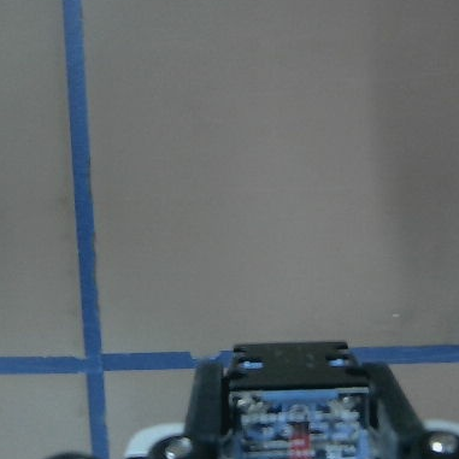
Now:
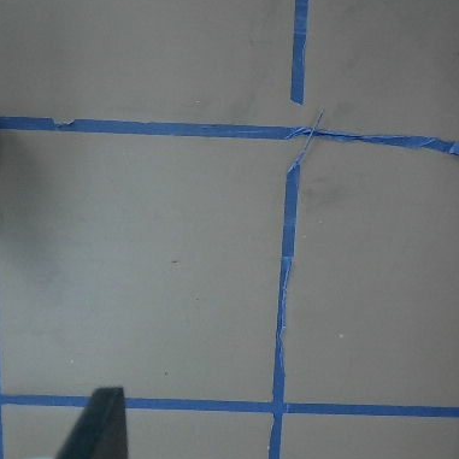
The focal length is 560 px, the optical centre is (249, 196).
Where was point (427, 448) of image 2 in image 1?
out of view
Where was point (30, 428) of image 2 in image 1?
out of view
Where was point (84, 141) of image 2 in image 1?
hidden
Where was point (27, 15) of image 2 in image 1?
[151, 216]
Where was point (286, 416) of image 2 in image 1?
out of view
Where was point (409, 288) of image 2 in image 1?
out of view
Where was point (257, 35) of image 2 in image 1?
out of view
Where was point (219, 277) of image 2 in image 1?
out of view
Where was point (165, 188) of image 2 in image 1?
hidden
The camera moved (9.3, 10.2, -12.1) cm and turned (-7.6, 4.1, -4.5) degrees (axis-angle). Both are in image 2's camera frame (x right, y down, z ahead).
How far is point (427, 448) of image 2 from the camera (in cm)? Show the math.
Match in image 1: out of view, so can't triangulate
Depth ≈ 48.8 cm
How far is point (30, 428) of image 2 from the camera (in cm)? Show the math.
Match in image 1: out of view, so can't triangulate
Depth ≈ 48.1 cm
